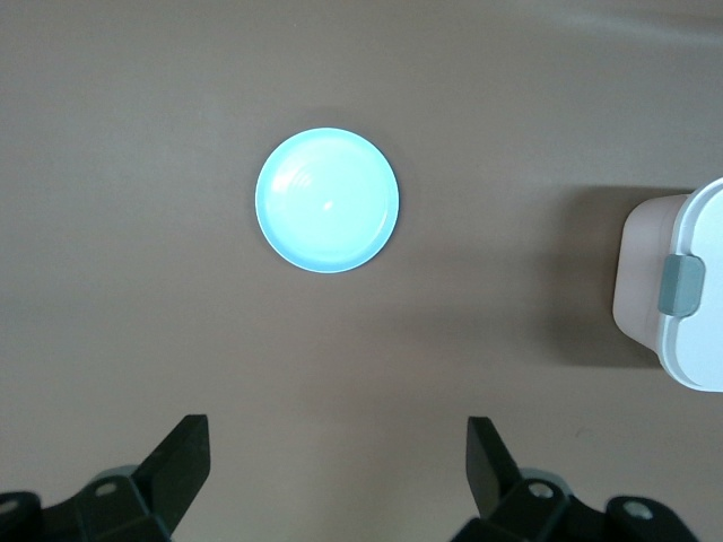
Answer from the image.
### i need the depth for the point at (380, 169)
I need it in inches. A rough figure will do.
23 in

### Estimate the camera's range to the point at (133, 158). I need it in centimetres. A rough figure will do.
57 cm

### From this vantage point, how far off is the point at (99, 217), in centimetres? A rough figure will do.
58 cm

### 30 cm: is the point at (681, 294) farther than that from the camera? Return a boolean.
True

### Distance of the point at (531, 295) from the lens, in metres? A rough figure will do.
0.62 m

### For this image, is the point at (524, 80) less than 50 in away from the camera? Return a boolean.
True

